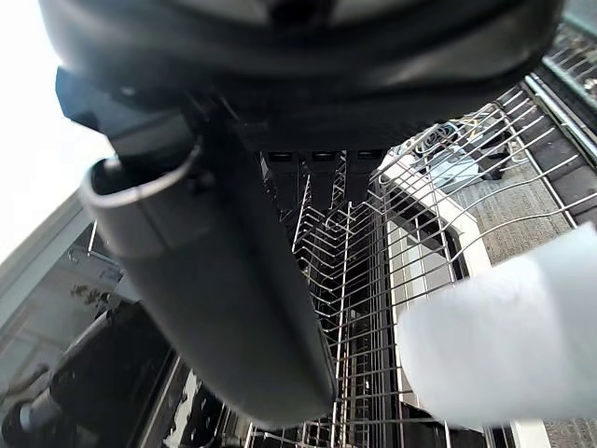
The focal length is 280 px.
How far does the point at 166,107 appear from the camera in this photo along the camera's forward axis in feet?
0.167

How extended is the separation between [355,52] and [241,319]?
0.191 feet

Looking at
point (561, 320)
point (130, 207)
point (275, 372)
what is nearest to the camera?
point (130, 207)

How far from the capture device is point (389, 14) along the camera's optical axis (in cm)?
4.4

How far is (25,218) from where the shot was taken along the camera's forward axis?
0.268 m

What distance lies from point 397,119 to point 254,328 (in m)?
0.058

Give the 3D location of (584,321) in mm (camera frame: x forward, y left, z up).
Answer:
(95, -97, -31)

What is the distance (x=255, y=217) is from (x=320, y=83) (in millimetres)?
29

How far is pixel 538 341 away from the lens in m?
0.104

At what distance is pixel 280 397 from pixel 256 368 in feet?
0.041

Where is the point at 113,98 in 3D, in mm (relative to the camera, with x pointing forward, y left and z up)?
(49, 33, 23)

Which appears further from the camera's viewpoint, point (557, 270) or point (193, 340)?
point (557, 270)

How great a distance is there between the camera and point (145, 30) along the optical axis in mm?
45

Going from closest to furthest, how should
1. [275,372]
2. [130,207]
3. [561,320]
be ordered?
1. [130,207]
2. [275,372]
3. [561,320]

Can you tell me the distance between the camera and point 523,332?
0.107 meters

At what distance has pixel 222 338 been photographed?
0.065 meters

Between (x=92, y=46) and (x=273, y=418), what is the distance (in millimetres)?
91

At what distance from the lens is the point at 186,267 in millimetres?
57

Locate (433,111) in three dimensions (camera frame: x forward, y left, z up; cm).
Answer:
(6.1, -2.8, 2.5)

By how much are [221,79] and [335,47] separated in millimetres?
21

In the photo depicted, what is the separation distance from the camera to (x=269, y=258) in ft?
0.212

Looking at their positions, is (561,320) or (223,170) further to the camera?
(561,320)
